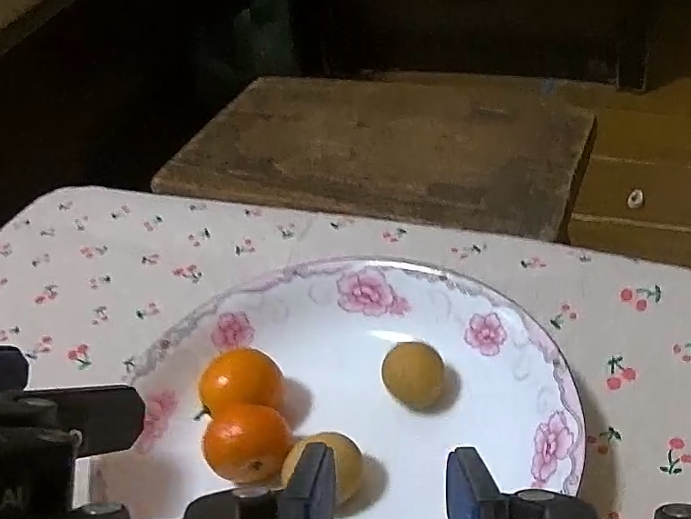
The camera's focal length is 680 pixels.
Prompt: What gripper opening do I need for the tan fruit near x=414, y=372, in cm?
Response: 2.5 cm.

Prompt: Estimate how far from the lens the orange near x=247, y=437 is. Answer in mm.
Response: 245 mm.

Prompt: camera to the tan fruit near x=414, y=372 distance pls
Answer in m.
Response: 0.270 m.

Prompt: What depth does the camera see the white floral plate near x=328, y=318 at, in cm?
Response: 30.8 cm.

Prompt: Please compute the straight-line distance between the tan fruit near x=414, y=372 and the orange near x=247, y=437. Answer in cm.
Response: 7.1 cm.

